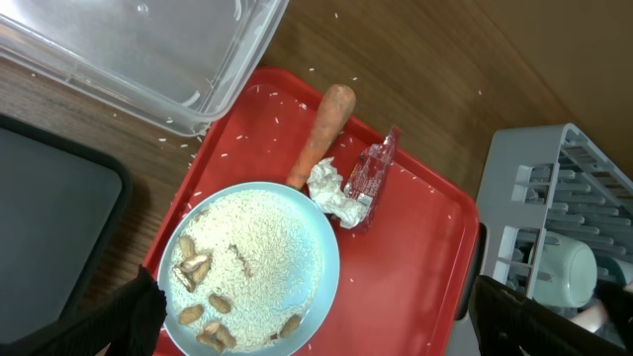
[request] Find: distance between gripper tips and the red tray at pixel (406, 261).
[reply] Looks like 36.4cm.
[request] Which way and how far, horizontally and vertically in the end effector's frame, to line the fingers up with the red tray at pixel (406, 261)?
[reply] It's 11.9cm right and 21.7cm down.
